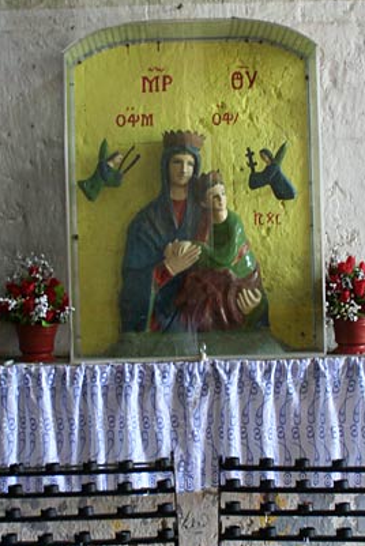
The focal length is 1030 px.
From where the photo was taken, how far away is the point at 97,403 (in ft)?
16.5

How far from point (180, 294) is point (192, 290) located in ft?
0.22

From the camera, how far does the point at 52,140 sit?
18.2ft

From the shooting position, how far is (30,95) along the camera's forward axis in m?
5.57

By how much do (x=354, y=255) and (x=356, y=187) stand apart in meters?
0.36

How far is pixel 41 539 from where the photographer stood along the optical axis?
395 cm

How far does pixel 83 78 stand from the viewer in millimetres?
5431

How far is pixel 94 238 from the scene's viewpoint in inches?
211

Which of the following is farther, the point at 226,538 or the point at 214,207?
the point at 214,207

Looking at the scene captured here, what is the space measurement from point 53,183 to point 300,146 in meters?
1.32

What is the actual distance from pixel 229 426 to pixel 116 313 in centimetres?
86

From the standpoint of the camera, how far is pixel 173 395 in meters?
5.09

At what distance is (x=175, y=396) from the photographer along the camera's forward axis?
5.09 m

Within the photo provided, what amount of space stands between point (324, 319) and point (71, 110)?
1.69 m

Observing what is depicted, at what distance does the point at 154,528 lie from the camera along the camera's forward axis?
5.29m

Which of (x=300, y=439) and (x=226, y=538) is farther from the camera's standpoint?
(x=300, y=439)

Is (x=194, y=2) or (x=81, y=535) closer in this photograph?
(x=81, y=535)

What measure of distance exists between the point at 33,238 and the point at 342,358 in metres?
1.76

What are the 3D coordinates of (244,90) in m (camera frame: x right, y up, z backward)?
(0.32, 0.94, -5.44)

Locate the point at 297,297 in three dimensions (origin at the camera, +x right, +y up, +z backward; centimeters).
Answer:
(59, -13, -534)

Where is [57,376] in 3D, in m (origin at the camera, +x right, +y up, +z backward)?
(-0.62, -0.51, -5.09)
